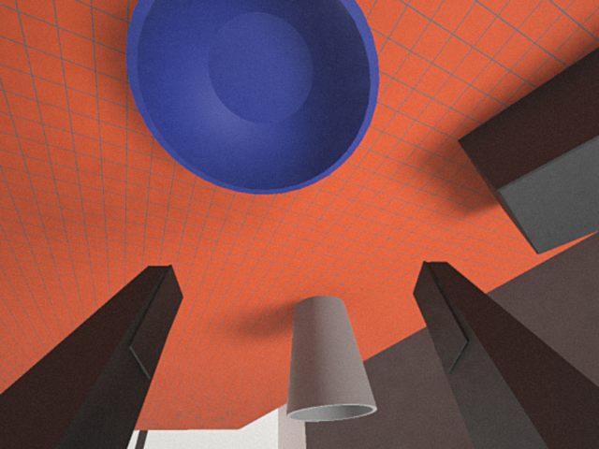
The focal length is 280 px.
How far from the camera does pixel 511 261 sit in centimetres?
24.6

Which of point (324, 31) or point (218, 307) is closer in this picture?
point (324, 31)

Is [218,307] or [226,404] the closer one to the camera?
[218,307]

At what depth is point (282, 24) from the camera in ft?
0.347

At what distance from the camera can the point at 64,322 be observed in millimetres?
283

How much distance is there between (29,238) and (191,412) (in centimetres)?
63.6

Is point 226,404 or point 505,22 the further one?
point 226,404

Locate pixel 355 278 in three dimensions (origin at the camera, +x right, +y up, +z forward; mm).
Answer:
(49, -48, 252)

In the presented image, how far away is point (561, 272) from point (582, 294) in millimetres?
38

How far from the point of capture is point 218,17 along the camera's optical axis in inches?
3.99

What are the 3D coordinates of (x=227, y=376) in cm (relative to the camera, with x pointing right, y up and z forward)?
(-11.4, -24.3, 45.5)

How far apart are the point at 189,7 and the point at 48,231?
17.6 cm

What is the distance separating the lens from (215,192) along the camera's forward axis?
0.169 meters

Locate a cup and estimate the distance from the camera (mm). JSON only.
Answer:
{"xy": [326, 365], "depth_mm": 223}

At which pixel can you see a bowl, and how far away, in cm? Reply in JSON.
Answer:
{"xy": [255, 87], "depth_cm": 12.2}

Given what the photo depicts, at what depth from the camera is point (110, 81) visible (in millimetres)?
121

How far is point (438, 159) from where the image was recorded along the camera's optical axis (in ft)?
0.527

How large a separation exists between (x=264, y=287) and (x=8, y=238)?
0.180 m

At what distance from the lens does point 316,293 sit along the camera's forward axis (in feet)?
0.880
